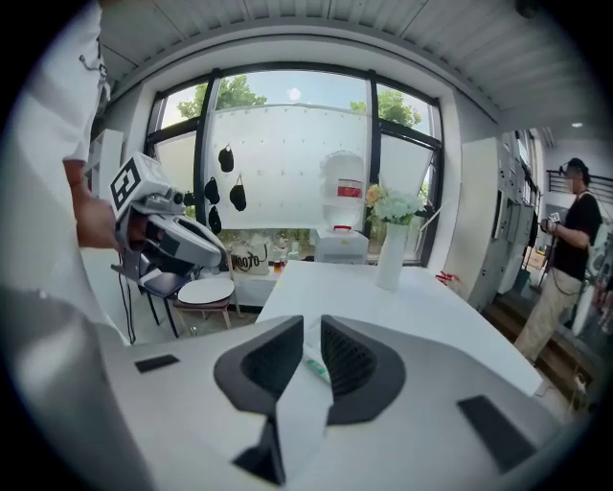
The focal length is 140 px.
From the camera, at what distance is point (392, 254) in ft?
1.531

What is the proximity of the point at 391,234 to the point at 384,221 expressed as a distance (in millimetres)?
52

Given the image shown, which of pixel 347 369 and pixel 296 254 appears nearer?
pixel 347 369

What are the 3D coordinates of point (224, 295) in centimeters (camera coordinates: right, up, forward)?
(-56.4, -34.5, 84.3)

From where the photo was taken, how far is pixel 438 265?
4.482 feet

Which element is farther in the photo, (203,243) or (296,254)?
(296,254)

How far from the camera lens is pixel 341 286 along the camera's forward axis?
1.667 ft

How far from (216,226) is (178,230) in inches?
58.50

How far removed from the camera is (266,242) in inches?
56.11

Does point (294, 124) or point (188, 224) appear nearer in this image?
point (188, 224)

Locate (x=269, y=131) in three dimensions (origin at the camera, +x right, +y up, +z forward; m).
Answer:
(-0.392, 1.086, 1.171)

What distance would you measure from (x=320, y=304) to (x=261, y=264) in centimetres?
99.4

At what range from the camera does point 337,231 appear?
0.882m

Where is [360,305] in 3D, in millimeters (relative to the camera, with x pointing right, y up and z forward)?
(153, -187, 405)

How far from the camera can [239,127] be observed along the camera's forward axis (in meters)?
1.132

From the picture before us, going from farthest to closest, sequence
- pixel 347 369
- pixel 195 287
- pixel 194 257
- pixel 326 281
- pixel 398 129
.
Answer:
1. pixel 398 129
2. pixel 195 287
3. pixel 326 281
4. pixel 194 257
5. pixel 347 369

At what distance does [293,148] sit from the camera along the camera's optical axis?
1231mm

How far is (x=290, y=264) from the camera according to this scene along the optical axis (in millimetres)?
669

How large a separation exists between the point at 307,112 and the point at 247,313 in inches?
81.94

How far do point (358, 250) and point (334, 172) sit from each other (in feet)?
1.600

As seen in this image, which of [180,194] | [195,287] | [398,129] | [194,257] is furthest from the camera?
[398,129]

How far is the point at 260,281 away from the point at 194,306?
0.562 metres

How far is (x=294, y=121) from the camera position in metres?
1.154
